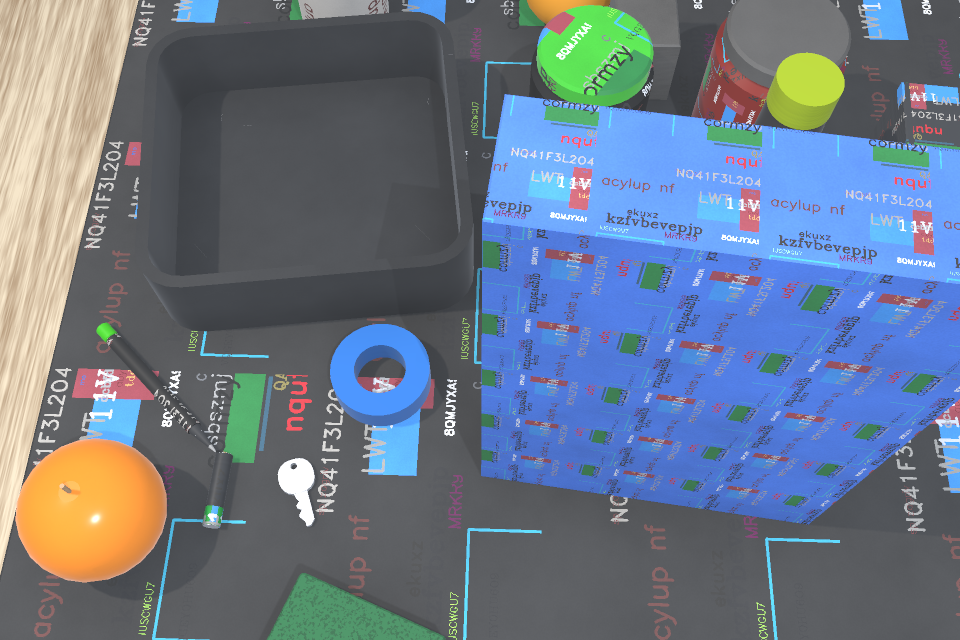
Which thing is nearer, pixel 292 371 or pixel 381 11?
pixel 292 371

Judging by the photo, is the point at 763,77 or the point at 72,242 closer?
the point at 763,77

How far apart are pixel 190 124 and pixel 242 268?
0.418 feet

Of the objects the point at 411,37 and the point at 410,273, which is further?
the point at 411,37

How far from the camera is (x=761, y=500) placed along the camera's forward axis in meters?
0.56

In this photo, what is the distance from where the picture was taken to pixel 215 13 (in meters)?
0.76

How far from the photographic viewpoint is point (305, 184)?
0.69 m

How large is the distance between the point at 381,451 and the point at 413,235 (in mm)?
152

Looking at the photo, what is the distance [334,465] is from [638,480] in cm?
18.3

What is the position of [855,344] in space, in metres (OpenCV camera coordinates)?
(0.141, 0.009, 0.371)

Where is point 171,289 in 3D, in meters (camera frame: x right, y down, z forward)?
(-0.184, -0.018, 0.588)

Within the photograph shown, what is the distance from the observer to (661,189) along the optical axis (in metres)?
0.34

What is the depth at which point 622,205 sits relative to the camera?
33.5cm

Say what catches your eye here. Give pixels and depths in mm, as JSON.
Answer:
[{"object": "box", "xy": [712, 306], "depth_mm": 362}]

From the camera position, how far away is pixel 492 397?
1.566 feet

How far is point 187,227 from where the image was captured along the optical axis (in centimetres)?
67.0

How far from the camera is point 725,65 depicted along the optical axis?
61.6cm

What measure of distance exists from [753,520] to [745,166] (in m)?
0.31
